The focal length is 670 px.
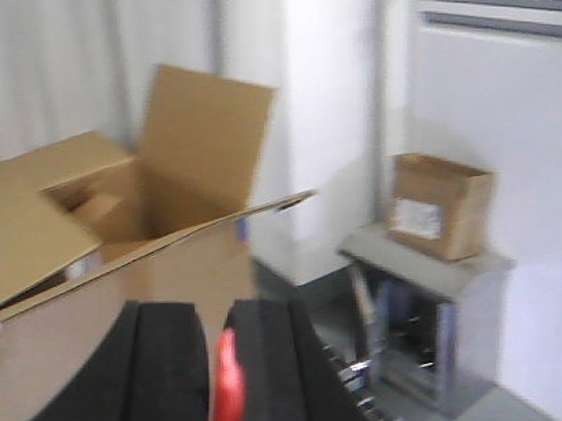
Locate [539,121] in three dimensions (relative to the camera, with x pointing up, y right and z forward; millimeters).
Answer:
(178, 506, 1379)

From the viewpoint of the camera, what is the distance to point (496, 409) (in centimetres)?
163.7

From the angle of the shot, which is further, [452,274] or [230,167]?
[452,274]

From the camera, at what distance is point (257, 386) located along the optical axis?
0.09 metres

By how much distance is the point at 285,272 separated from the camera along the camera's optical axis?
195.9 centimetres

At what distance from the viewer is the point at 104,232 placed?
1355 millimetres

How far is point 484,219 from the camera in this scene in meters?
1.54

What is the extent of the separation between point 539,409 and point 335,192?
0.70m

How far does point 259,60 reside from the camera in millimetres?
1712

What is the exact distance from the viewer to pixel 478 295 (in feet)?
4.97

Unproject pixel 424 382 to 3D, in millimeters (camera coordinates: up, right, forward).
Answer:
(-399, 331, 1634)

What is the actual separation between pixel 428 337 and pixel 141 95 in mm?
878

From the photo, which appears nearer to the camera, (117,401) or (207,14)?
(117,401)

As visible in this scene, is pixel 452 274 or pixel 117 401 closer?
pixel 117 401

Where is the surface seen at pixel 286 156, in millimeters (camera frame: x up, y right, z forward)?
(143, 15, 1769)

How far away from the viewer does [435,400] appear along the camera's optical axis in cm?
161.9

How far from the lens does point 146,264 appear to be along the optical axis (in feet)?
3.45

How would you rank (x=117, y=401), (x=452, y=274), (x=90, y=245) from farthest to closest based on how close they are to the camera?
(x=452, y=274) > (x=90, y=245) > (x=117, y=401)

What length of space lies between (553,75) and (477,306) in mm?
514

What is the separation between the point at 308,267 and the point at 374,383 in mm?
381

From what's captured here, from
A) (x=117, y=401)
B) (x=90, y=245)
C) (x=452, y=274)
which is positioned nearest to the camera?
(x=117, y=401)

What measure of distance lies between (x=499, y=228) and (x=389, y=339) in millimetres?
402

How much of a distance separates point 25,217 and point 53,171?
0.28 meters
